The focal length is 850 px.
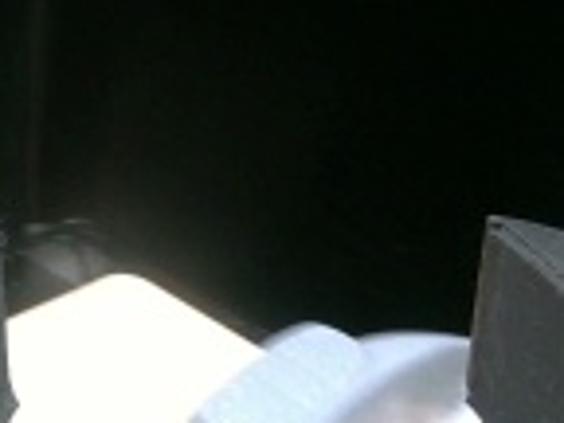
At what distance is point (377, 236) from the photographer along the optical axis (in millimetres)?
1301

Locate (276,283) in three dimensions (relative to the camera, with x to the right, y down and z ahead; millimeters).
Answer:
(-16, 123, 1451)

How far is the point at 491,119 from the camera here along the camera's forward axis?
3.792 ft

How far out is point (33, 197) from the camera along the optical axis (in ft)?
5.627

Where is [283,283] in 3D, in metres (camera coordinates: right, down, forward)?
(-0.003, 0.122, 1.437)

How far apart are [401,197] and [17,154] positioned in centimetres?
81.2

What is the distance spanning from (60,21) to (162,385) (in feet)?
3.626

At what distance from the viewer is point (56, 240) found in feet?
5.606

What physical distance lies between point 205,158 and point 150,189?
16.9 centimetres

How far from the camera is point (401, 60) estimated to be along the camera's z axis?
1.228 meters

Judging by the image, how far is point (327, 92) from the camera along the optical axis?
1.318m

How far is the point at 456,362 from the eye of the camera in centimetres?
24.8

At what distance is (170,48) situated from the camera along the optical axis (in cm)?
152.3

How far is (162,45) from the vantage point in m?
1.537

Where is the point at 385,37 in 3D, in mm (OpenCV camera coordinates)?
(140, -245, 1237)

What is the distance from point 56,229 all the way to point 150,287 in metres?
1.067

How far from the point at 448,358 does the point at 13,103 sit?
4.881 ft
